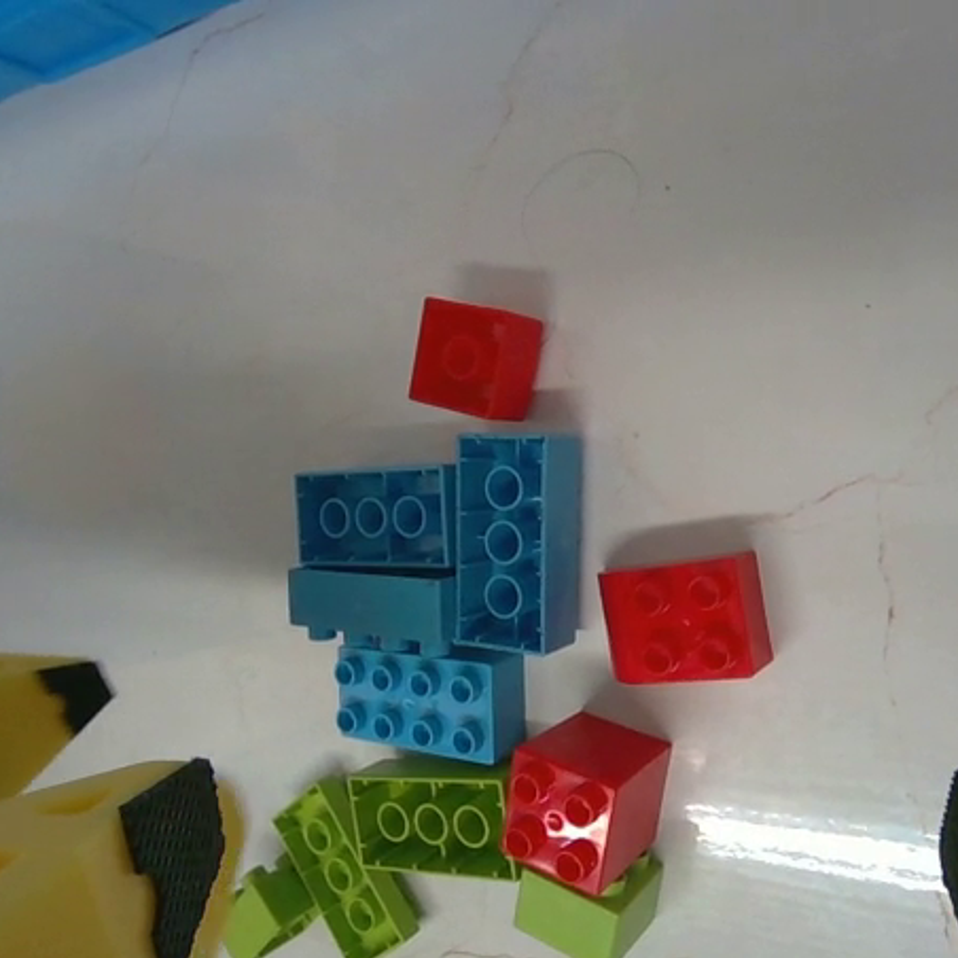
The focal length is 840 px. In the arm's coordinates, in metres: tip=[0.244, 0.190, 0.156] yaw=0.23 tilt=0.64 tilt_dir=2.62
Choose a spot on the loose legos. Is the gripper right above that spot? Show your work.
Loose legos: pixel (429, 706)
Spot straight below the gripper: (840, 616)
Gap right in the picture ≈ -0.124 m
Gap up in the picture ≈ -0.037 m
Picture right, in the arm's axes = (cos(yaw), sin(yaw)) = (cos(0.23), sin(0.23)) = (0.974, 0.228)
Picture up, in the arm's axes = (-sin(yaw), cos(yaw)) = (-0.228, 0.974)
Move = gap right · picture right + gap up · picture up = -0.124 · (0.974, 0.228) + (-0.037) · (-0.228, 0.974) = (-0.112, -0.064) m
Target = tip + move = (0.244, 0.190) + (-0.112, -0.064) = (0.132, 0.126) m
Length of the move = √((-0.112)² + (-0.064)²) = 0.129 m
Lined up (within 0.02 m)? 0.129 ≥ 0.02, so no
